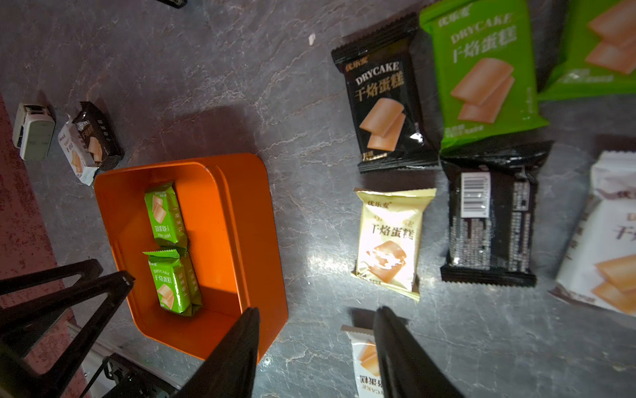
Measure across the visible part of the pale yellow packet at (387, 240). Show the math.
Actual size ≈ 6.9 cm
Opposite edges: (380, 284), (395, 192)
Size in the image = √((395 − 380)² + (284 − 192)²) = 93 px
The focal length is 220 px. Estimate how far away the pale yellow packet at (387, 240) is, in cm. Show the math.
Distance = focal length × actual size / size in the image = 220 × 6.9 / 93 = 16.3 cm
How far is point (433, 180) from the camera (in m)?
0.16
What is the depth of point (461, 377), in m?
0.18
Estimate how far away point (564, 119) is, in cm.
12.6
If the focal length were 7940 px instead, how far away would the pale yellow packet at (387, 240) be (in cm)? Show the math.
Distance = focal length × actual size / size in the image = 7940 × 6.9 / 93 = 589.1 cm
